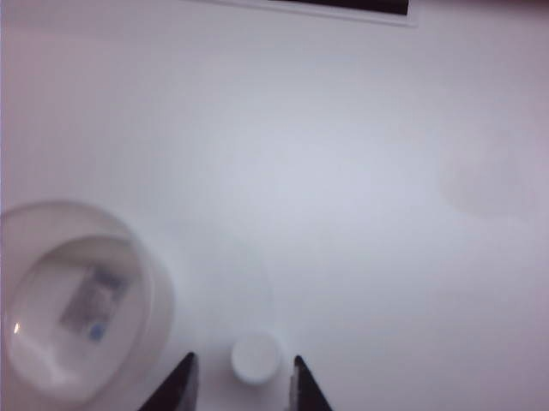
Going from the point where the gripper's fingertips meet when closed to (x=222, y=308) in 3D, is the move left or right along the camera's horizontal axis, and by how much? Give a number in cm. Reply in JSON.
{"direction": "left", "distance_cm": 3.9}

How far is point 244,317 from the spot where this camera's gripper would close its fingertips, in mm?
236

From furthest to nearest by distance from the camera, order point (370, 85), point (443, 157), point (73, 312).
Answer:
point (370, 85) > point (443, 157) > point (73, 312)

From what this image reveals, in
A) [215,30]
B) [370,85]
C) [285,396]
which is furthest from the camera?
[215,30]

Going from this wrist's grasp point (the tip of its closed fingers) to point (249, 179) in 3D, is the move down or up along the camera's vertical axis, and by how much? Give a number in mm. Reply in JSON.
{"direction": "up", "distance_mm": 61}

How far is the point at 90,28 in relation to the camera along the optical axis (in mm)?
434

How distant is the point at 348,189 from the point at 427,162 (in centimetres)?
7.9

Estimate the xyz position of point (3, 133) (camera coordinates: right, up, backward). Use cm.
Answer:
(-27.8, 7.2, -39.3)

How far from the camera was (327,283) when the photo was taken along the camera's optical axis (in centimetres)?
33.0

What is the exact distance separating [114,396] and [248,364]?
5.18 inches

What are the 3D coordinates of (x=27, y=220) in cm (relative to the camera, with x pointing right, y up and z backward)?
(-20.5, -1.3, -31.9)

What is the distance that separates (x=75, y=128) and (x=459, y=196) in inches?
14.68

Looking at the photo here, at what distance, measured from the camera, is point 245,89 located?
0.398 m

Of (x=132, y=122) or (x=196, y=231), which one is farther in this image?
(x=132, y=122)

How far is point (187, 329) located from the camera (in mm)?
322

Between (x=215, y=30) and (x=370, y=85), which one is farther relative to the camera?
(x=215, y=30)

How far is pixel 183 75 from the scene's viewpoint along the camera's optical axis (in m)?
0.407

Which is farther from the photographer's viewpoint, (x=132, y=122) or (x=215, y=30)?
(x=215, y=30)

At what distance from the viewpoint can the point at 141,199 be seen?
1.189 feet

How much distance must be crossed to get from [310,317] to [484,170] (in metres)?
0.207

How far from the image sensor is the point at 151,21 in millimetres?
433

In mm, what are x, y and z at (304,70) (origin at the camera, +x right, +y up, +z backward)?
(26, 138, -403)

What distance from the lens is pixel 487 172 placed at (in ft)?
1.173

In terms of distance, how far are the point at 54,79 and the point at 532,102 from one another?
0.484 m

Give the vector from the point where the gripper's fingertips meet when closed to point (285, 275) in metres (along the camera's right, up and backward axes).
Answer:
(0.014, -0.024, -0.238)

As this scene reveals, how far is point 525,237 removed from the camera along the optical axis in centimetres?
33.7

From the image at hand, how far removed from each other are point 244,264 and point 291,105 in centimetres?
16.5
